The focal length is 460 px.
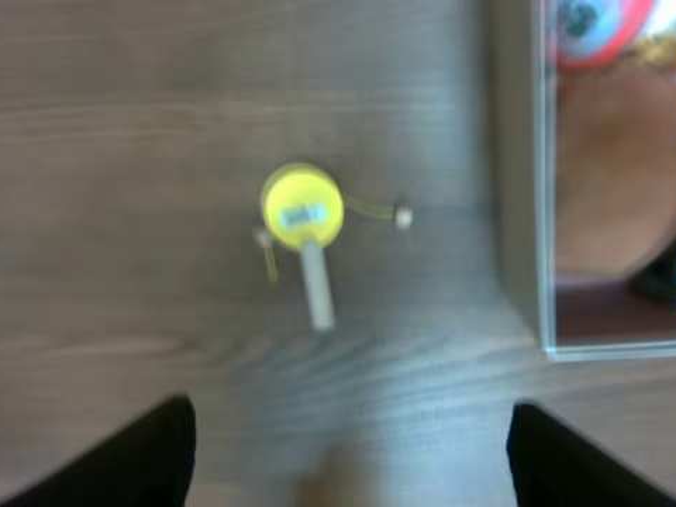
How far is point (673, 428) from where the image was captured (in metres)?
0.301

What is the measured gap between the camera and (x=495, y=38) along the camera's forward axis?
25.7 cm

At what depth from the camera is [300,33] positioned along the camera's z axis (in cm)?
27.1

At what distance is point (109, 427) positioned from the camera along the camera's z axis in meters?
0.355

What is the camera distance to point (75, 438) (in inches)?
14.23

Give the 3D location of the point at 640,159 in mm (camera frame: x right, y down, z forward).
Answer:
(132, -41, 194)

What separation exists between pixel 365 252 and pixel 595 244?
137 mm

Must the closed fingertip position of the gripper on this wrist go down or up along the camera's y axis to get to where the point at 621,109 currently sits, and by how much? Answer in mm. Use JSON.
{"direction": "up", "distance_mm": 97}

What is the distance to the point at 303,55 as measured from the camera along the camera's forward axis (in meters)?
0.274

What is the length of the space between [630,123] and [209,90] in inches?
9.09

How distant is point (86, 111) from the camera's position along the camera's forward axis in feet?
0.977

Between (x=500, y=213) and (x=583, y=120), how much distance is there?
0.088 meters

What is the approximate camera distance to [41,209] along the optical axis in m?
0.318

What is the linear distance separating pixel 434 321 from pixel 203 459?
207 millimetres

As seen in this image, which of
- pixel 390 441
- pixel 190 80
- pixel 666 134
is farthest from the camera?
pixel 390 441

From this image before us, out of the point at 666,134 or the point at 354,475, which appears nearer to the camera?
the point at 666,134

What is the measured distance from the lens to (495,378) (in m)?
0.308

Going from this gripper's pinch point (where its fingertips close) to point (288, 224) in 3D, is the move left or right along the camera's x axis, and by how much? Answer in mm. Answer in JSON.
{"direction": "left", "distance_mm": 34}

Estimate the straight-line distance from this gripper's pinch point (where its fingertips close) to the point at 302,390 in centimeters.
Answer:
24.3

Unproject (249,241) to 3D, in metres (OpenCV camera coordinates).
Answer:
(-0.058, -0.008, 0.305)

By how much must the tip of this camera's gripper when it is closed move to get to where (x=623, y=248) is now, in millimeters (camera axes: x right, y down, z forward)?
(128, -36, 109)

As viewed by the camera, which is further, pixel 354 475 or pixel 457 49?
pixel 354 475

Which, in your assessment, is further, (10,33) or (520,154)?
(10,33)

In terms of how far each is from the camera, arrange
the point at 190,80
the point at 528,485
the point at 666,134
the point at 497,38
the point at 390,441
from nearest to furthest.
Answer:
the point at 528,485, the point at 666,134, the point at 497,38, the point at 190,80, the point at 390,441

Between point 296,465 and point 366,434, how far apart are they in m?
0.061

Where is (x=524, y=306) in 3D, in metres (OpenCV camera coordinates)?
(0.098, 0.028, 0.235)

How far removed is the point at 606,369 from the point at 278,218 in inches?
9.39
